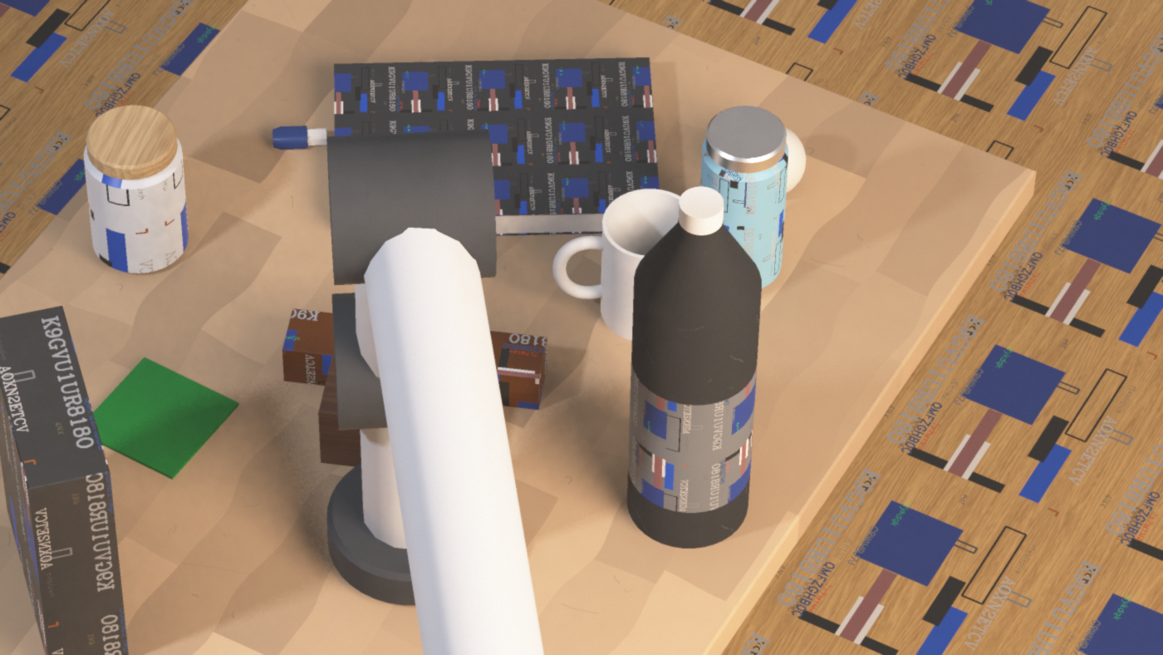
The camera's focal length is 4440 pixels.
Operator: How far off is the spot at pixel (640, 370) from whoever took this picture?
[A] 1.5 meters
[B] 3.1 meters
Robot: B
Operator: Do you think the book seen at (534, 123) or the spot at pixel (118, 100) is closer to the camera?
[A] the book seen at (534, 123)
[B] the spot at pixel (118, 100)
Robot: A
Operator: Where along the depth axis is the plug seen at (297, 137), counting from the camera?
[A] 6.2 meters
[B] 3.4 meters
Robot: B
